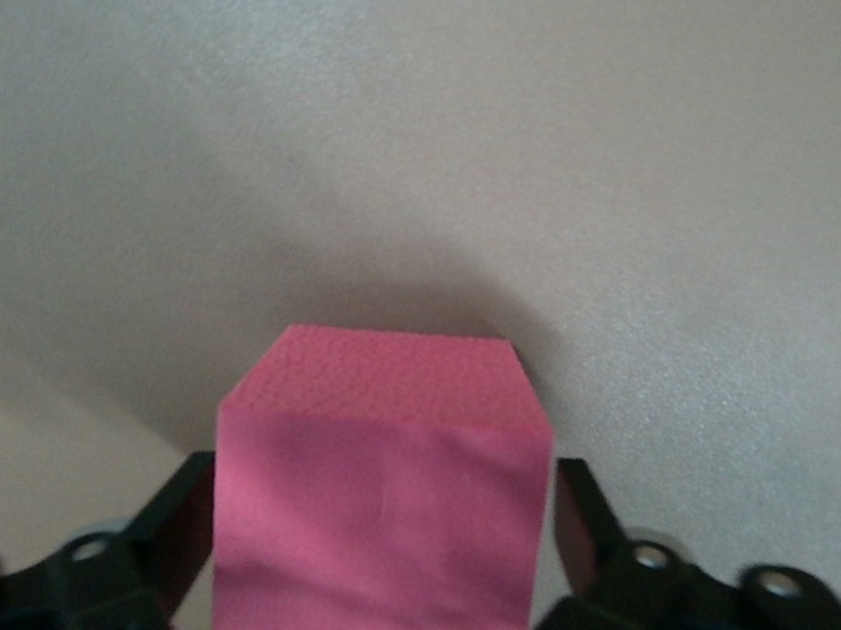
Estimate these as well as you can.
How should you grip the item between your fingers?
Close gently on its two opposite sides
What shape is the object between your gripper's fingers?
It is a box-like block with flat faces and straight edges.
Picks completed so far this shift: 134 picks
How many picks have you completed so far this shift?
134 picks
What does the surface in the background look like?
A plain, smooth greyish surface
